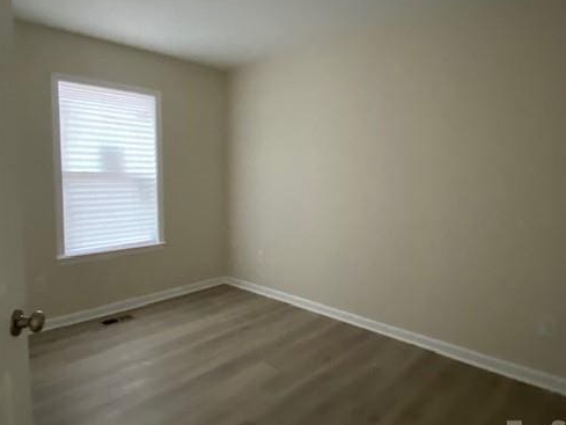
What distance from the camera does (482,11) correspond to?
2.61 m

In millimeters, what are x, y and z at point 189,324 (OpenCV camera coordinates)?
(-836, 995, 3246)

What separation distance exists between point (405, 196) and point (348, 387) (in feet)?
4.88

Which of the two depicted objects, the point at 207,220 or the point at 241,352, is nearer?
the point at 241,352

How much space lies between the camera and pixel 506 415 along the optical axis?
2.18 m

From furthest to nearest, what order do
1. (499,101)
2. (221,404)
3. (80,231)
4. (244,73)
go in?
(244,73) → (80,231) → (499,101) → (221,404)

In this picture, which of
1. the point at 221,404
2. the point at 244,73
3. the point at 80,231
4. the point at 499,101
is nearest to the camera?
the point at 221,404

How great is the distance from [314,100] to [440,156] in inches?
50.4

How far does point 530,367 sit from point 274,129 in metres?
2.85

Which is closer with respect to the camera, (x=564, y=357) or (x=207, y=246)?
(x=564, y=357)

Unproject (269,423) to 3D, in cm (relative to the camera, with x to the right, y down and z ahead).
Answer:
(-8, 113, 200)

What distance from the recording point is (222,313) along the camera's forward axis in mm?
3537

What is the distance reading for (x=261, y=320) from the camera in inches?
134

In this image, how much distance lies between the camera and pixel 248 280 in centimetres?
432

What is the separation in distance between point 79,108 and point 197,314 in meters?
2.15

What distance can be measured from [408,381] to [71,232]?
9.61ft

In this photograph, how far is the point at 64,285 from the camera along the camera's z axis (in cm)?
315

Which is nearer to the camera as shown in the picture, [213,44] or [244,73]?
[213,44]

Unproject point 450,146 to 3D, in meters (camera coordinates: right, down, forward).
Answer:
(1.20, -0.48, 2.78)

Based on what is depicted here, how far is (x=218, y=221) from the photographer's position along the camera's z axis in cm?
443

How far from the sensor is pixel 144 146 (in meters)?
3.64

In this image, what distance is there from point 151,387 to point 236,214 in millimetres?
2354

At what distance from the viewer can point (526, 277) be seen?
2.54 metres
